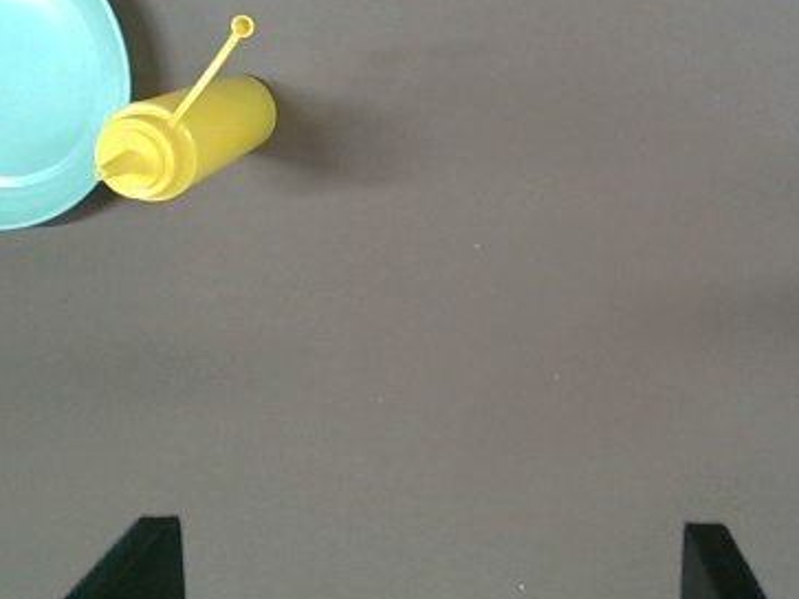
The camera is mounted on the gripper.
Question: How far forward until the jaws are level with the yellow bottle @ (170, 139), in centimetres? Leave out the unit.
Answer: 23.9

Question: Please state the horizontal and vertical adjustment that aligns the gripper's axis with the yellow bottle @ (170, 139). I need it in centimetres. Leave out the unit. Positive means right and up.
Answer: [-13.7, 7.5]

